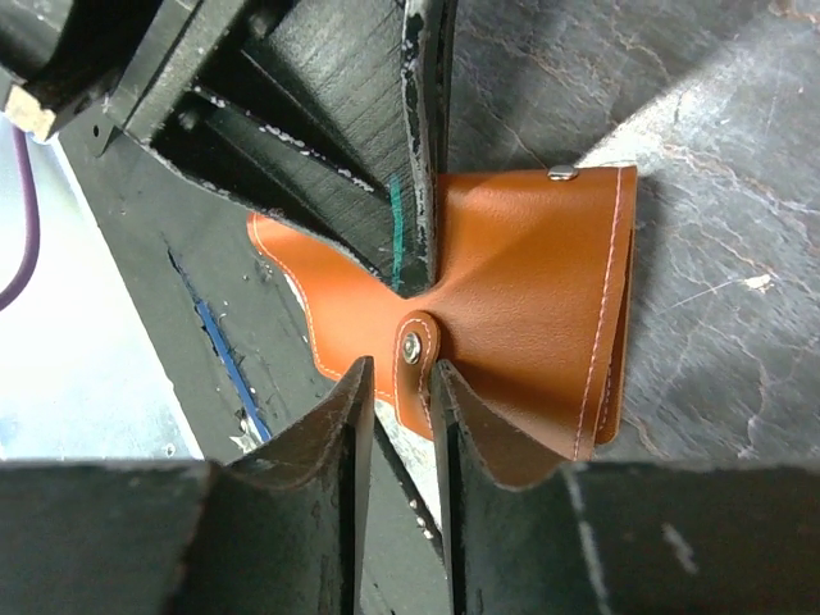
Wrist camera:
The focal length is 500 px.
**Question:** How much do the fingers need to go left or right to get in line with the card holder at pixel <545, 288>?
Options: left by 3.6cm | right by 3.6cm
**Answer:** right by 3.6cm

